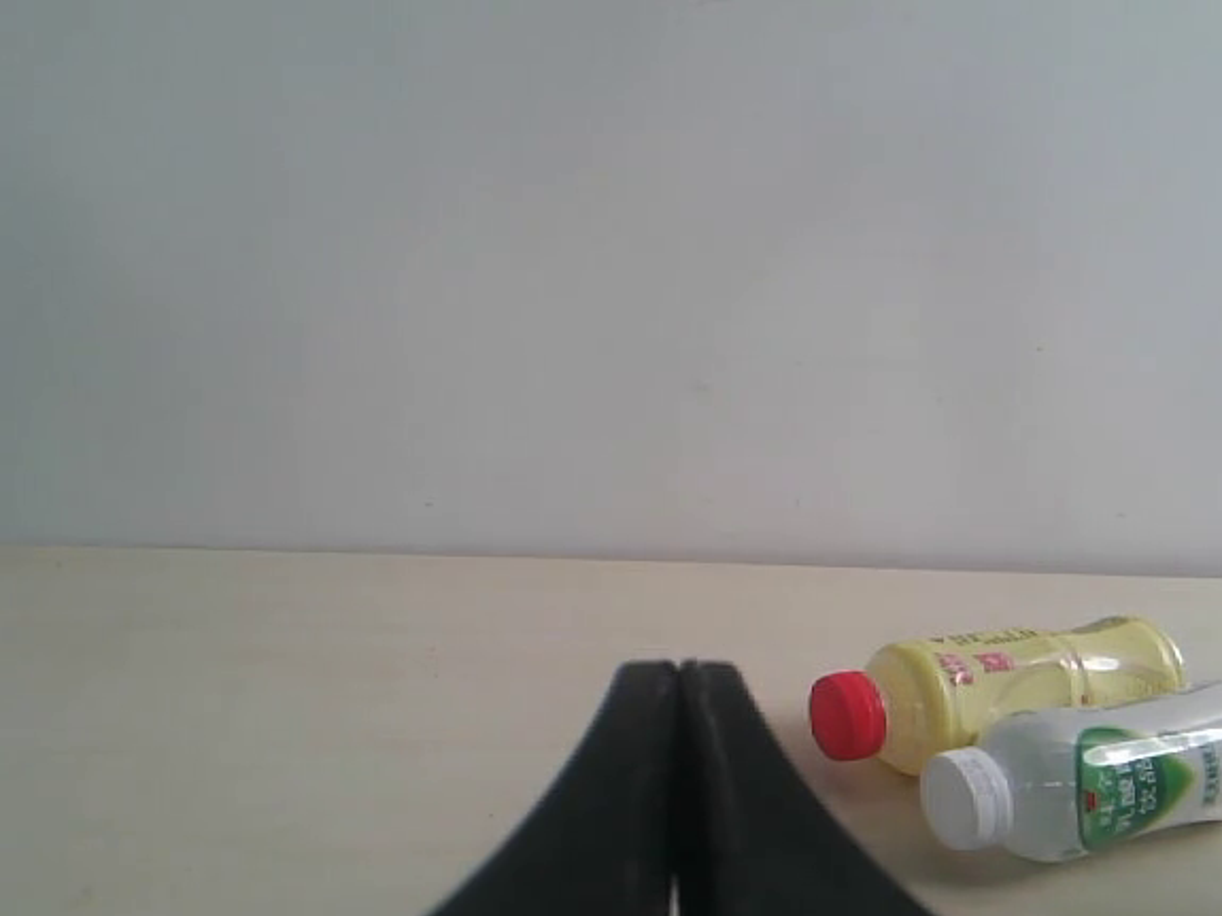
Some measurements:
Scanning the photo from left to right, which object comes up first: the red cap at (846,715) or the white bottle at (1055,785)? the red cap
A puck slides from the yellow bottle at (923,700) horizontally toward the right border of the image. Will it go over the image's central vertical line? no
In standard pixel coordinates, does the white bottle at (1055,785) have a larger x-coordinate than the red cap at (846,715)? yes
